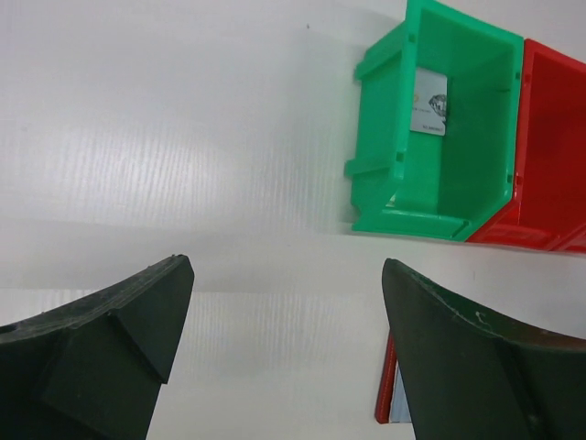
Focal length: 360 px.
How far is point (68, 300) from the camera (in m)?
0.253
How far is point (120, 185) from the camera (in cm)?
26.4
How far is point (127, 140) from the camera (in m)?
0.266
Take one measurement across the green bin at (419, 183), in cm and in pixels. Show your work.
Actual size ≈ 13.2 cm
Edges: (360, 112), (516, 127)
Apparent size = √((516 − 360)² + (127 − 112)²) = 157 px
